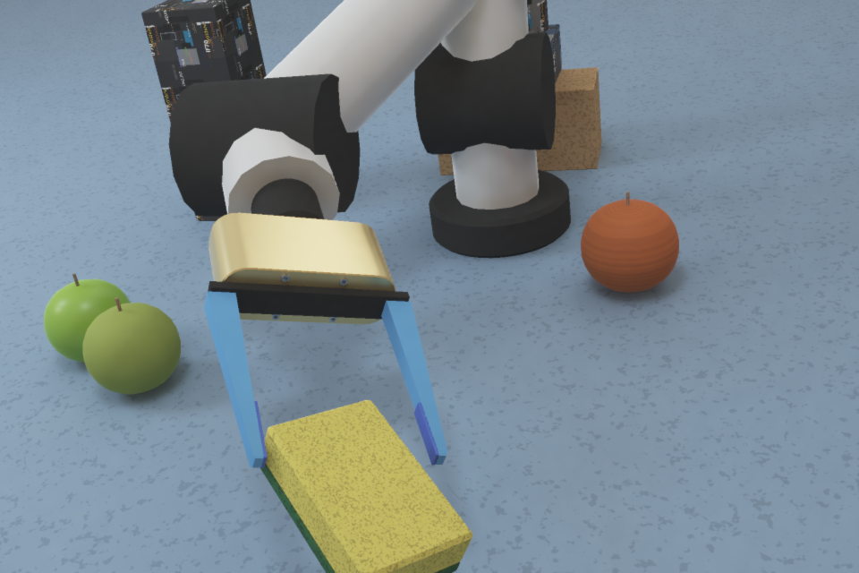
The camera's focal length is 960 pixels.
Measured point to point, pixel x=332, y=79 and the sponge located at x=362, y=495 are 322 mm apart.
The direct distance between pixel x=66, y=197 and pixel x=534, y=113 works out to 593 mm.
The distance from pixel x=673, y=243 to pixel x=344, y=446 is 350 mm.
